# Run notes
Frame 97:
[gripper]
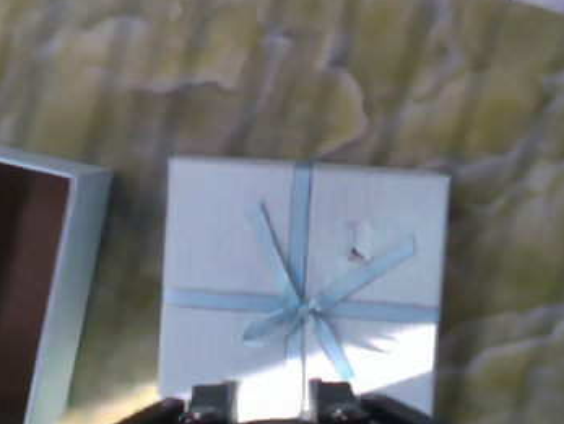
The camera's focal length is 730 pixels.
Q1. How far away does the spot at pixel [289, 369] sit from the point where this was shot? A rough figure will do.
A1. The spot at pixel [289, 369] is at a depth of 38 centimetres.

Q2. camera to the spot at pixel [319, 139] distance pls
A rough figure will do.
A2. Seen from the camera, the spot at pixel [319, 139] lies at a depth of 40 centimetres.

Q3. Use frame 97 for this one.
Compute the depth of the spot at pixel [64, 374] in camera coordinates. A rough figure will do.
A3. In camera coordinates, the spot at pixel [64, 374] has a depth of 40 centimetres.

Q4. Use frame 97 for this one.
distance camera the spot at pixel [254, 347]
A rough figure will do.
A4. The depth of the spot at pixel [254, 347] is 38 centimetres.

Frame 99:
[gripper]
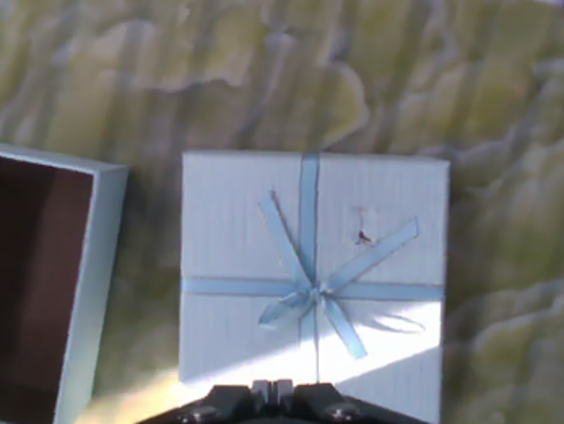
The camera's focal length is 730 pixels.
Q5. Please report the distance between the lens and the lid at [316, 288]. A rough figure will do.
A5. The camera is separated from the lid at [316, 288] by 39 centimetres.

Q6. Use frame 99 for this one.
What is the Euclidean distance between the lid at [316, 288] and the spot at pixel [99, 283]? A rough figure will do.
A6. The lid at [316, 288] and the spot at pixel [99, 283] sit about 12 centimetres from each other.

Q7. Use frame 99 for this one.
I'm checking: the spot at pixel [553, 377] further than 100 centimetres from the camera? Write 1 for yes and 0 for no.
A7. 0

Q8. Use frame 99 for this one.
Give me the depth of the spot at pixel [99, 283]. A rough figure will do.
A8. The range from the camera to the spot at pixel [99, 283] is 40 centimetres.

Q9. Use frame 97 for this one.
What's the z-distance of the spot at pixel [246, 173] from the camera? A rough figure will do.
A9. The spot at pixel [246, 173] sits 37 centimetres from the camera.

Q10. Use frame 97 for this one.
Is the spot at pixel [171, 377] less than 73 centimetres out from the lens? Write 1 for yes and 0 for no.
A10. 1

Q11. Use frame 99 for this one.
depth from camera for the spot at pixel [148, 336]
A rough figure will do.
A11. The spot at pixel [148, 336] lies at roughly 43 centimetres from the camera.

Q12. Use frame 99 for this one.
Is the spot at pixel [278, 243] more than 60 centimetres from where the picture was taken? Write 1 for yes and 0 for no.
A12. 0

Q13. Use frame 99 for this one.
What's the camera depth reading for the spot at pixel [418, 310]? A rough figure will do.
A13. From the look of it, the spot at pixel [418, 310] is 39 centimetres from the camera.

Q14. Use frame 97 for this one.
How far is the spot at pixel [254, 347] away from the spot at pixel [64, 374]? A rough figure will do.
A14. The actual distance between the spot at pixel [254, 347] and the spot at pixel [64, 374] is close to 11 centimetres.

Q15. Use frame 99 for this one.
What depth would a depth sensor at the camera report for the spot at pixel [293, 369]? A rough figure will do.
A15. The spot at pixel [293, 369] lies at roughly 40 centimetres from the camera.

